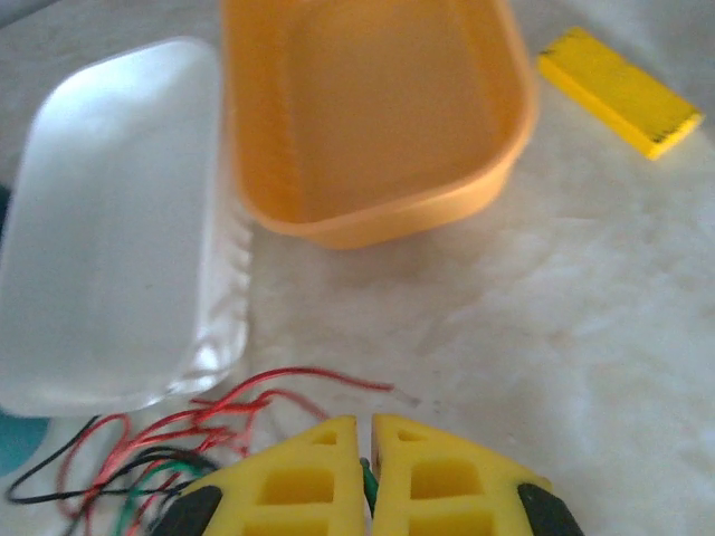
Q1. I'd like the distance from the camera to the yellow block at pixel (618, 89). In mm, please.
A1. That's 243 mm.

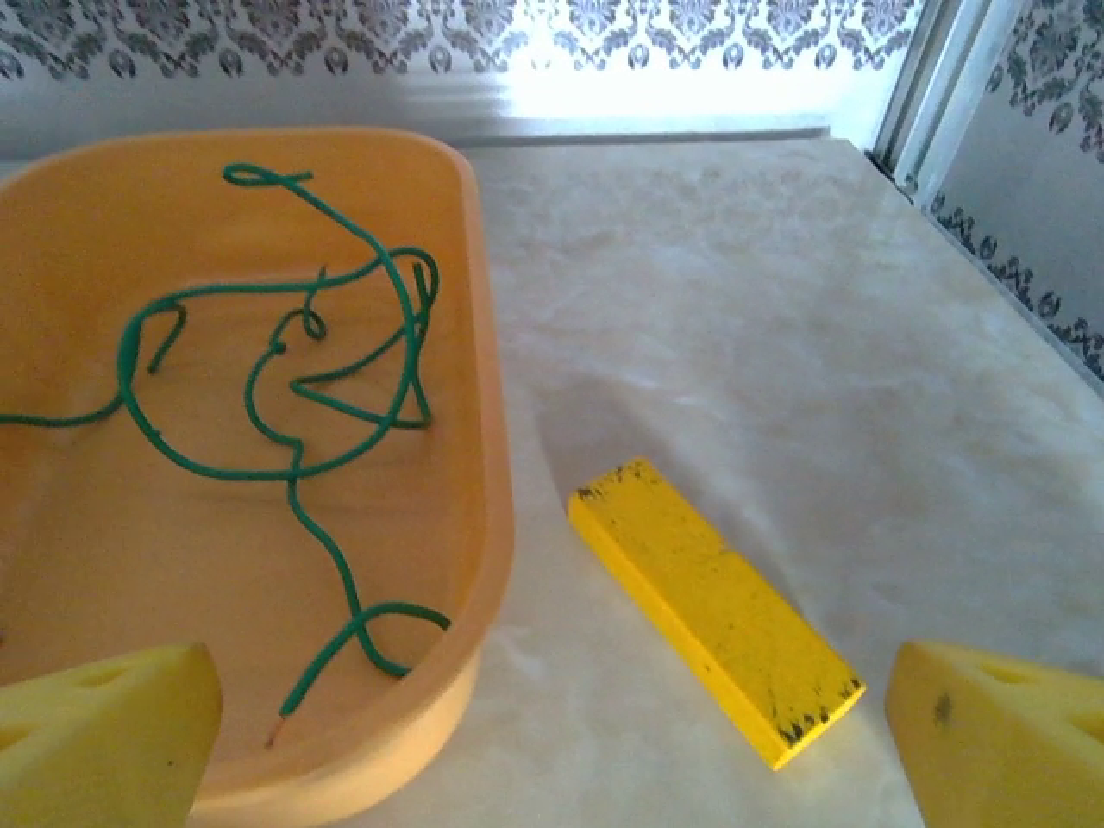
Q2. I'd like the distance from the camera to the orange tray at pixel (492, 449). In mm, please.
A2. That's 148 mm.

